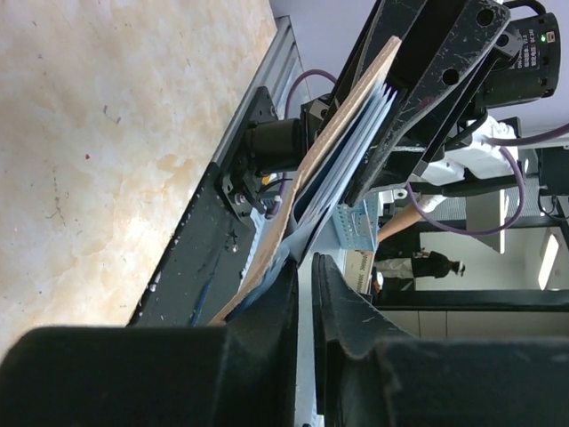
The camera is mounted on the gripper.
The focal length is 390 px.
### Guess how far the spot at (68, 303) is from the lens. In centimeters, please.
Roughly 23.3 cm

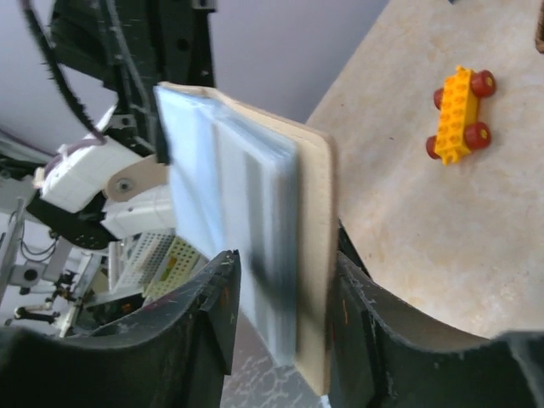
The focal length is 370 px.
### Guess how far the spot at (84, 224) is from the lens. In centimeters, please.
Roughly 52.9 cm

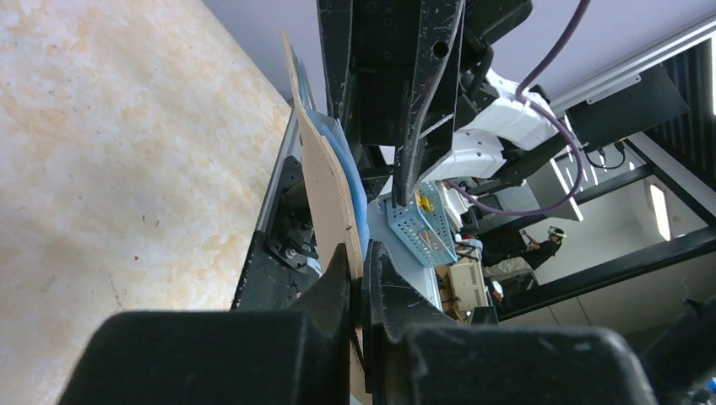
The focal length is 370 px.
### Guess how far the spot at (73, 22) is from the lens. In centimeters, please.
Roughly 33.5 cm

